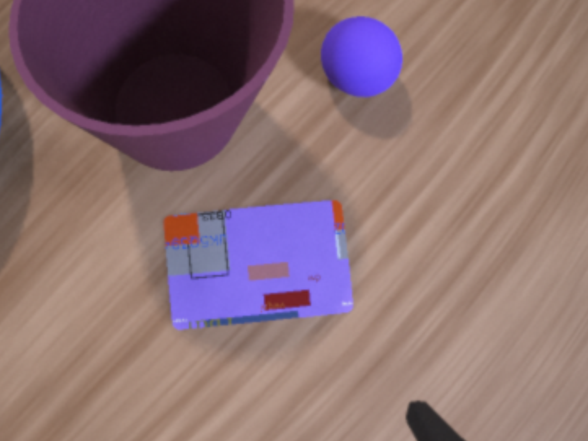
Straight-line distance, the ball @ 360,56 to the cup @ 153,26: 3.7in.
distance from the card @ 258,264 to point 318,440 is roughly 3.6in
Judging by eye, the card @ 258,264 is 9.2in from the camera.
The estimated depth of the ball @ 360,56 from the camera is 8.6in.
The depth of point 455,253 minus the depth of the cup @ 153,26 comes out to 1.4in.
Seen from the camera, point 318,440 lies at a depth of 9.0in.
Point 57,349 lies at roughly 8.5in from the camera.
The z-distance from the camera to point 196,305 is 9.0in.
